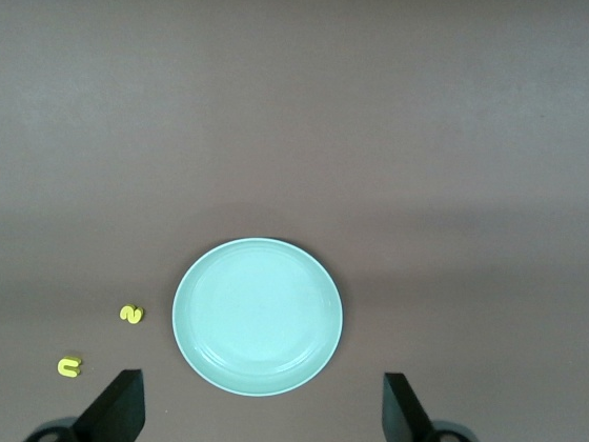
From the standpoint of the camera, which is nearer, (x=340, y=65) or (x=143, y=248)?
(x=340, y=65)

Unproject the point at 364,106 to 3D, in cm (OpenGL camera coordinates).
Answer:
(7.8, 12.7, -45.7)

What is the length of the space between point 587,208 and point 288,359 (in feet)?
1.325

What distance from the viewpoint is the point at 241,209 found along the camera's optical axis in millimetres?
475

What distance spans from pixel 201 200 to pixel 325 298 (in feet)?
0.610

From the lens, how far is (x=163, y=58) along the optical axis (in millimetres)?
444

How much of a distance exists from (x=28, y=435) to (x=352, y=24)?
0.648m

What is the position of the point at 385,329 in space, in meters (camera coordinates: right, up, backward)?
(0.114, -0.136, -0.505)

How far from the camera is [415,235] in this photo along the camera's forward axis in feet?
1.589

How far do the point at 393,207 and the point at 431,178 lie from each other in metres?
0.055

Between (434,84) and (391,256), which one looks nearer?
(434,84)

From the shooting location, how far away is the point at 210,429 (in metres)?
0.525

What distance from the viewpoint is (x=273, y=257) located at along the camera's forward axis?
47.9cm

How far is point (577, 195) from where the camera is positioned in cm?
48.0

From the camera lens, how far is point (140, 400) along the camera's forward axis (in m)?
0.144

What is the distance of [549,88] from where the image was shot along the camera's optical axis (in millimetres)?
458

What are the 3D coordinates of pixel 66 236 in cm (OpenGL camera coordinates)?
(-26.8, -1.8, -47.6)

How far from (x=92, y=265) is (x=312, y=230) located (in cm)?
26.7

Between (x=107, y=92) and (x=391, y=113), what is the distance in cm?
31.5

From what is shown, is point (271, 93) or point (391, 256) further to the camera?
point (391, 256)

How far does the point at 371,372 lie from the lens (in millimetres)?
514
